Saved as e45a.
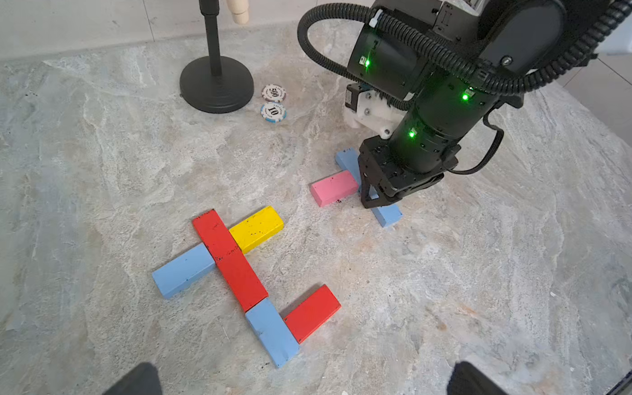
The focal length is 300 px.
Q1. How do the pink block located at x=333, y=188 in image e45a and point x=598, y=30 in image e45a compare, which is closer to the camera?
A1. Point x=598, y=30 in image e45a

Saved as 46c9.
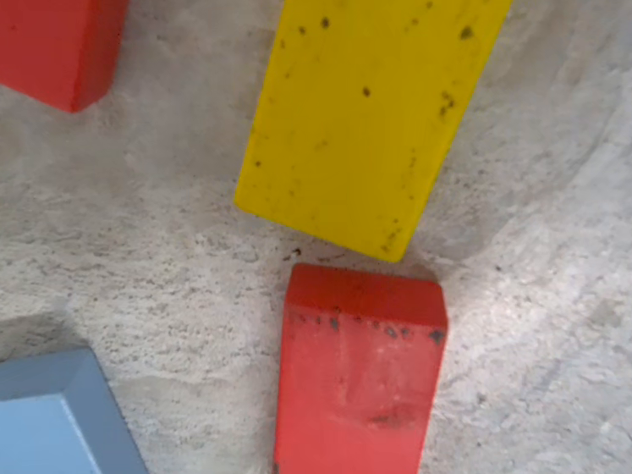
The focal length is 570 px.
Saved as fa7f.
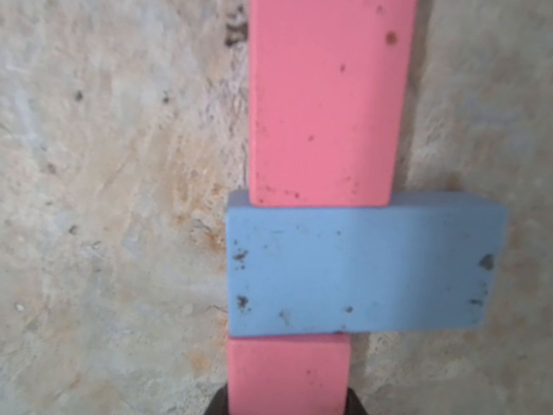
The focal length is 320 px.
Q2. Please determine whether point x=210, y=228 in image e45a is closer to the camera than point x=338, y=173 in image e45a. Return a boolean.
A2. True

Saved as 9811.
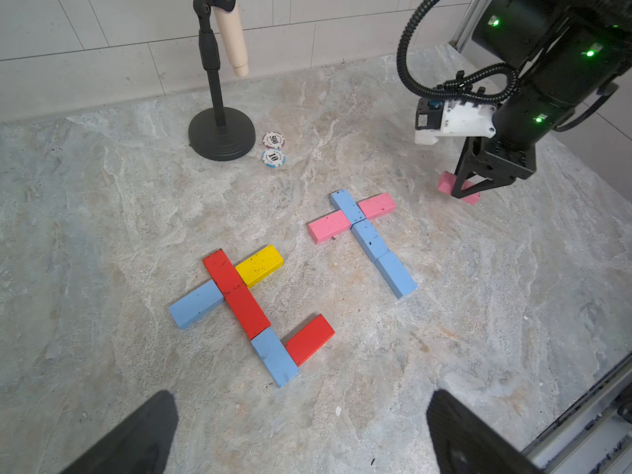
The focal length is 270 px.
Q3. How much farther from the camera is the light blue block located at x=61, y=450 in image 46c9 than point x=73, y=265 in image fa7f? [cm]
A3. 3.7 centimetres

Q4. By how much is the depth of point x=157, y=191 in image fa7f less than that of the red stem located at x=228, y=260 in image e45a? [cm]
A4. 25.7 centimetres

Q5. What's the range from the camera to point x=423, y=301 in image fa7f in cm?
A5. 7.2 centimetres

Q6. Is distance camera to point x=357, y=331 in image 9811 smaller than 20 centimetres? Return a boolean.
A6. False

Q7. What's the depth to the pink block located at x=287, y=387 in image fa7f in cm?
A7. 7.6 centimetres

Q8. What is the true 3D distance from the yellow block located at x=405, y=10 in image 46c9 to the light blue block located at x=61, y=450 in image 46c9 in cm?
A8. 10.5 centimetres

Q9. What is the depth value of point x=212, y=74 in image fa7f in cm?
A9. 7.2 centimetres

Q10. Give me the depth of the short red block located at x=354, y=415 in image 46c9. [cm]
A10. 10.1 centimetres

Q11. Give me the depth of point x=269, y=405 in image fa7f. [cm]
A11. 7.8 centimetres

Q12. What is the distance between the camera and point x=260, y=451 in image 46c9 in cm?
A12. 13.2 centimetres

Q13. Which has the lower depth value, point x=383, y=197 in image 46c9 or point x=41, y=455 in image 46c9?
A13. Point x=383, y=197 in image 46c9

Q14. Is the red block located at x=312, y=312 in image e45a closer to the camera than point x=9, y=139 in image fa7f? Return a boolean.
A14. False

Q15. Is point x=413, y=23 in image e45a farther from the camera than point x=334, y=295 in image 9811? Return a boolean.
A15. False

